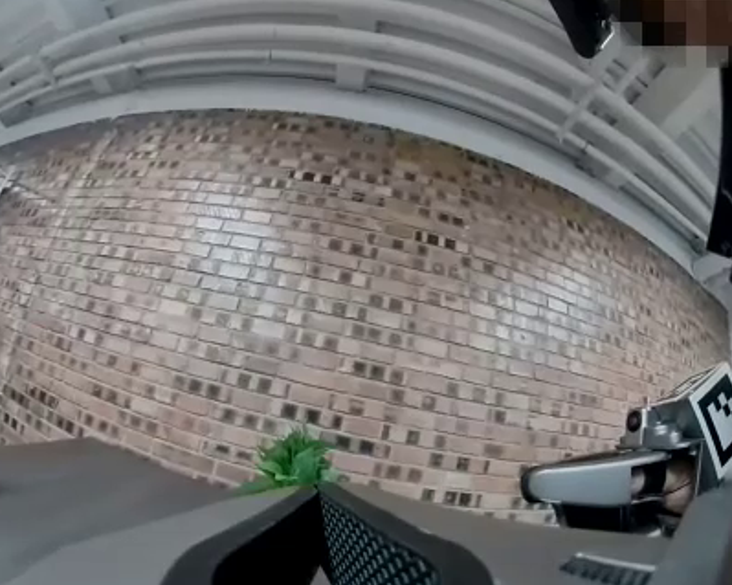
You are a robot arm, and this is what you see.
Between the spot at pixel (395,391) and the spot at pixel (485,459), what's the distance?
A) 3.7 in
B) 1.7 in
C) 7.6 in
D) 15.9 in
D) 15.9 in
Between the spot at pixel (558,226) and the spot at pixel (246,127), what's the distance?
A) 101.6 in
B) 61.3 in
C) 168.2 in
B) 61.3 in
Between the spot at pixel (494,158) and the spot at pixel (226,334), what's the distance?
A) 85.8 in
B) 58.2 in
B) 58.2 in
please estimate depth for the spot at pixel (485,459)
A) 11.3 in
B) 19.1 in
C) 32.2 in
C) 32.2 in
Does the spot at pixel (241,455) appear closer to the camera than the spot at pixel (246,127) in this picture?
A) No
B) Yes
B) Yes
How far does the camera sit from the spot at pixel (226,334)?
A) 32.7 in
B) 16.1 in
A) 32.7 in
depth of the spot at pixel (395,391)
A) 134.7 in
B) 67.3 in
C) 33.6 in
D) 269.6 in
C) 33.6 in
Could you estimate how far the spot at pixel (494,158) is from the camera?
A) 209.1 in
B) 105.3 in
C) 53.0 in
C) 53.0 in
